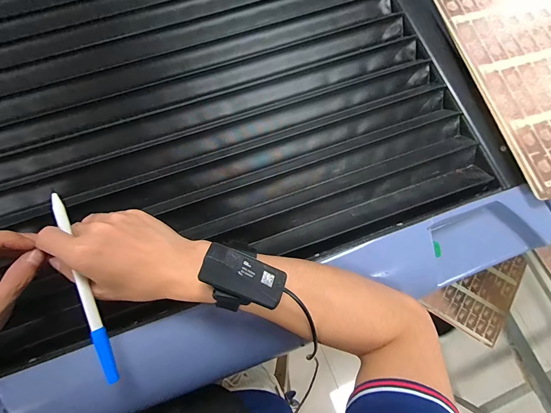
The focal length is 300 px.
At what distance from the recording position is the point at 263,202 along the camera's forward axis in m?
0.380

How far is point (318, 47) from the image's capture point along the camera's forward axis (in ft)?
1.431

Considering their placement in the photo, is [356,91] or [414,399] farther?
[356,91]

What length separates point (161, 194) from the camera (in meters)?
0.375

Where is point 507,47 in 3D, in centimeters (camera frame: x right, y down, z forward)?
(30.8, -21.2, 39.9)

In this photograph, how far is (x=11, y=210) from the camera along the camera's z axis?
1.210ft

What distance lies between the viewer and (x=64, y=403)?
0.325m

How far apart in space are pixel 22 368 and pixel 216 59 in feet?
1.404

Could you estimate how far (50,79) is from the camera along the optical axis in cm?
39.9

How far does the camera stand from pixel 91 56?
0.406m

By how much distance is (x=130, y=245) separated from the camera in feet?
0.823

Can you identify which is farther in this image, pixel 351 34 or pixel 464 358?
pixel 464 358

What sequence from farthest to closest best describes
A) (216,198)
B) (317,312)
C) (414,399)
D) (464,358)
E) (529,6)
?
(464,358)
(529,6)
(216,198)
(317,312)
(414,399)

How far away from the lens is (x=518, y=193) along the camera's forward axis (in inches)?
14.23

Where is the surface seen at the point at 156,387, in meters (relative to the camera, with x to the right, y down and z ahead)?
(-0.127, 0.194, 0.321)

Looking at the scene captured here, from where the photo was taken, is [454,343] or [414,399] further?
[454,343]

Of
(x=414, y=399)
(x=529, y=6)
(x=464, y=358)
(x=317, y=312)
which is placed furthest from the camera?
(x=464, y=358)

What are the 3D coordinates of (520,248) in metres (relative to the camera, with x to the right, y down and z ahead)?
(0.296, 0.050, 0.361)

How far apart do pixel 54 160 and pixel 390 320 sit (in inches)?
17.20

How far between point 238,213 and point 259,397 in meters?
0.326

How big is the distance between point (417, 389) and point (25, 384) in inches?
14.97

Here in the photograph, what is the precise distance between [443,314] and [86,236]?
0.785 metres

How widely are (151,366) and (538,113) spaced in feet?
1.779
